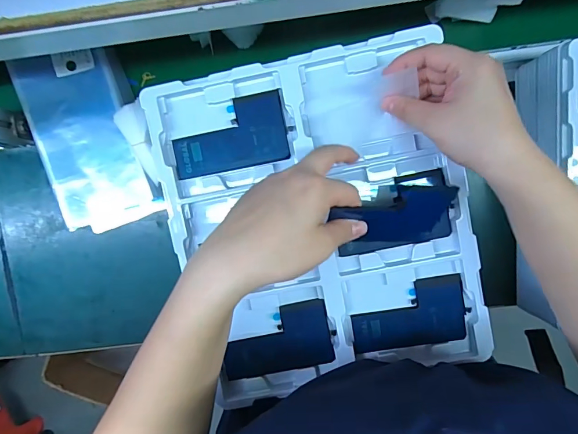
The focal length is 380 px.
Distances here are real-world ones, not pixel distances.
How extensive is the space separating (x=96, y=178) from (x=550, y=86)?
0.548m

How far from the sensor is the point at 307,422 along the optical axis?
0.723 feet

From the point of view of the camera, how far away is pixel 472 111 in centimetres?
28.0

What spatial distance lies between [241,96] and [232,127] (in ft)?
0.101

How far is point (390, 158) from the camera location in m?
0.356

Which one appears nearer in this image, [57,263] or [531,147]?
[531,147]

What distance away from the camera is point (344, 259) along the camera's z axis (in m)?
0.364

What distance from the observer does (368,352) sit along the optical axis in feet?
1.225

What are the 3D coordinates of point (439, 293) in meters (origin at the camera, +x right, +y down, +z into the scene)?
(0.146, 0.075, 0.367)

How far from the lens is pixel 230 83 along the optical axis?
0.350 metres

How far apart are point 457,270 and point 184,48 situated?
16.89 inches

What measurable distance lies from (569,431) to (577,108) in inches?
13.45

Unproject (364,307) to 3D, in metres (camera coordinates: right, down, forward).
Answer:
(0.074, 0.089, 0.371)

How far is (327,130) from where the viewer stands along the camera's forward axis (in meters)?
0.359

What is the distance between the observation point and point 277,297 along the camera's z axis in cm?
37.0

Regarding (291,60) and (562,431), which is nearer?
(562,431)

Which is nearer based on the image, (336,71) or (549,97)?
(336,71)

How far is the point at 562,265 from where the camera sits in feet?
0.881

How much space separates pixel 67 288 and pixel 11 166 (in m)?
0.187

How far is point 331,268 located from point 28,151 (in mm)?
453

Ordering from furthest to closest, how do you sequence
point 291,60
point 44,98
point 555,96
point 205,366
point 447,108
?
point 44,98
point 555,96
point 291,60
point 447,108
point 205,366

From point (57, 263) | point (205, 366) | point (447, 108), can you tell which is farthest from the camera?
point (57, 263)

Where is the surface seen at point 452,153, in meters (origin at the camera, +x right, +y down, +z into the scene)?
(0.129, -0.050, 0.297)
